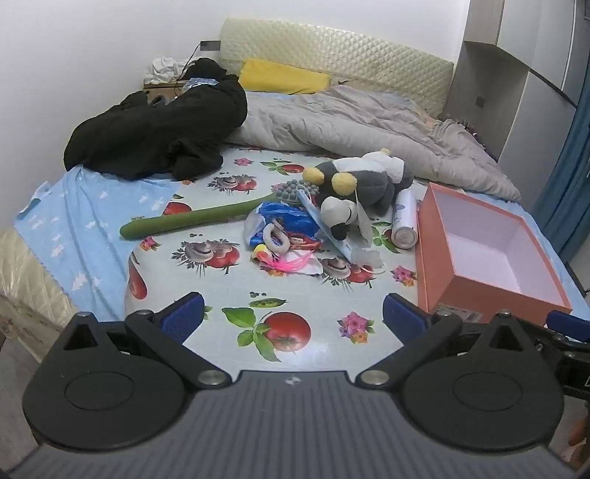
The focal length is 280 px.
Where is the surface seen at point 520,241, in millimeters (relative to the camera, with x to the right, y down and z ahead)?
(598, 29, 543)

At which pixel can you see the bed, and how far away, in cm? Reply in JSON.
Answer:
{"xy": [229, 279], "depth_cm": 44.4}

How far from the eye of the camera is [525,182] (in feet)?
5.700

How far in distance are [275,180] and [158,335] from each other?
67.5 centimetres

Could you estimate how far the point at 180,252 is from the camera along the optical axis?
47.6 centimetres

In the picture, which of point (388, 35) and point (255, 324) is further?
point (388, 35)

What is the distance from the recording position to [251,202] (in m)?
0.591

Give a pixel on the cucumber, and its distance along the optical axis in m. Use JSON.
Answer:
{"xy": [192, 220], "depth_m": 0.530}

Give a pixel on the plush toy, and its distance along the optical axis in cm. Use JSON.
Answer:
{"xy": [353, 192], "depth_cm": 58.2}

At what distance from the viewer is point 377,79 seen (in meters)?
1.806

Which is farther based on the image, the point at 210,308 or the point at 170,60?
the point at 170,60

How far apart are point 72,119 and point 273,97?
45.37 inches

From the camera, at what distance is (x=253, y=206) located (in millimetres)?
590

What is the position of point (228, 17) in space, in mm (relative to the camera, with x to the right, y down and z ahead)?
(-515, -1672, 1637)

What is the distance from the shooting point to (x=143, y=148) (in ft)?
2.074

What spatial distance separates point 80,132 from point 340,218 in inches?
32.81

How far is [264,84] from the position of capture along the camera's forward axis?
65.35 inches

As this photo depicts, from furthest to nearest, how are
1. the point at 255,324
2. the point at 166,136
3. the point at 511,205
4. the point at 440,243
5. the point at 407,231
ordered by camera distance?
the point at 511,205
the point at 166,136
the point at 407,231
the point at 440,243
the point at 255,324

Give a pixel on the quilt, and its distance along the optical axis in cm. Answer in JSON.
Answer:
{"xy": [350, 125], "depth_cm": 89.8}

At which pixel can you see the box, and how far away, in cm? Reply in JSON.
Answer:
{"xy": [490, 254], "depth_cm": 60.3}

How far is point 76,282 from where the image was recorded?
0.368 m

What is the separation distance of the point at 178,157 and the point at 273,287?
0.447m
